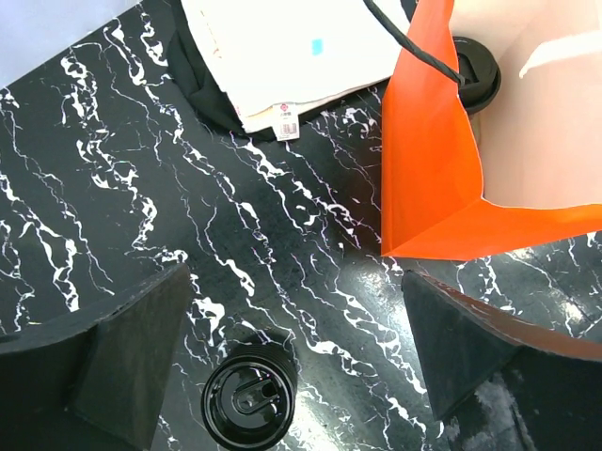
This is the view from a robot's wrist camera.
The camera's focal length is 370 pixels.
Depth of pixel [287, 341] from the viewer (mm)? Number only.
429
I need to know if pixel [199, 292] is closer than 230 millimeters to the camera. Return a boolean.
false
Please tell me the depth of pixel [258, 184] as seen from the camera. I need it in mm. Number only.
463
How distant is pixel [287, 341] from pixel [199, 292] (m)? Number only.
0.120
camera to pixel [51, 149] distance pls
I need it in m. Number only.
0.473
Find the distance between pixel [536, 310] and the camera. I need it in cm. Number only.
43.4
